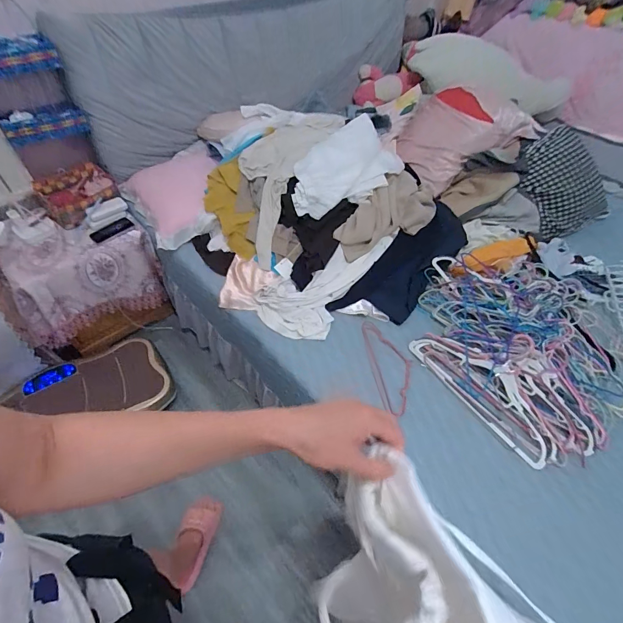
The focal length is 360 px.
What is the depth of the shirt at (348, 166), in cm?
118.7
